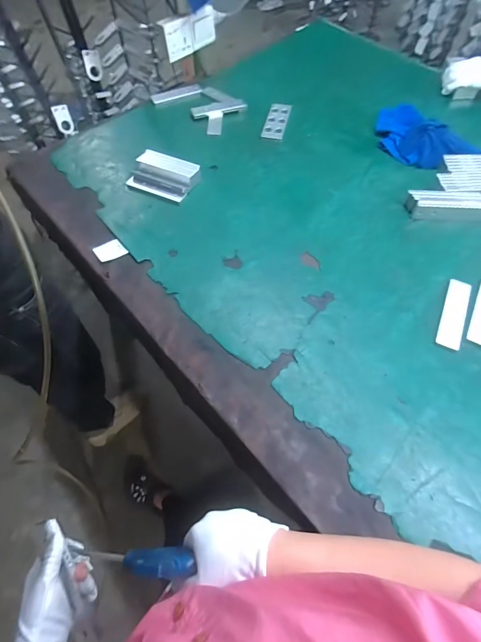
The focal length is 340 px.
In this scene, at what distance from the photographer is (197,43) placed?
95.4 centimetres

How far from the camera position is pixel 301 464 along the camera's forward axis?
51.7 cm

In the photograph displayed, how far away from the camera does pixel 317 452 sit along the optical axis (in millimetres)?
525

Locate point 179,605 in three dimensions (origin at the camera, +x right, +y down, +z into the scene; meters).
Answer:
(-0.055, 0.254, 0.304)

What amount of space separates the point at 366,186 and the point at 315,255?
0.245m

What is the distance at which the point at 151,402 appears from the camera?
1.240 metres

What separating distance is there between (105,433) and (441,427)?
43.16 inches

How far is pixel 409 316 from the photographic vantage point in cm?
64.3

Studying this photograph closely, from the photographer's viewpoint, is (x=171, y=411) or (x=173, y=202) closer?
(x=173, y=202)

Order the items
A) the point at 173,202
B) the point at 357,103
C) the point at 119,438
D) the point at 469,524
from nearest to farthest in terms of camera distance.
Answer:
the point at 469,524 < the point at 173,202 < the point at 357,103 < the point at 119,438

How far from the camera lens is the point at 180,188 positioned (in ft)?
2.633

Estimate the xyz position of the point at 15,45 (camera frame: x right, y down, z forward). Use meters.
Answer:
(-0.759, -0.929, 1.135)

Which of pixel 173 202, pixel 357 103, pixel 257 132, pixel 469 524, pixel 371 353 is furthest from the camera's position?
pixel 357 103

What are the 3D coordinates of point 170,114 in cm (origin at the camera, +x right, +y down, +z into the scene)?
(-19.9, -58.8, 96.9)

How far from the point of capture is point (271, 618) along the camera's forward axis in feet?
0.719

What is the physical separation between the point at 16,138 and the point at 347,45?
152.3 centimetres

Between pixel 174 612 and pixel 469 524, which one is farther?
pixel 469 524

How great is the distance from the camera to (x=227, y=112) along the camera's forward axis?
96.7 cm

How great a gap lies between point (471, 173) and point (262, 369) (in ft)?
2.110

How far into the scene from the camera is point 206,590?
29.8cm

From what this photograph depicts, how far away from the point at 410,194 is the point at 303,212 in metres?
0.239

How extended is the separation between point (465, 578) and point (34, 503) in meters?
1.385
